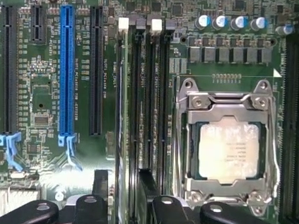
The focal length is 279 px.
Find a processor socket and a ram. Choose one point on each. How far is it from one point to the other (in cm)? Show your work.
Processor socket: at (228, 151), depth ≈ 20.1 cm
Ram: at (122, 130), depth ≈ 20.2 cm
Offset in the image plane ≈ 7.9 cm
Depth offset = 20.2 - 20.1 = 0.1 cm
Total distance = √(offset in the image plane² + depth offset²) = √(7.9² + 0.1²) = 7.9 cm
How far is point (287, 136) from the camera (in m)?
0.207
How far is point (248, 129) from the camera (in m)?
0.201
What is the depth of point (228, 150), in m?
0.200
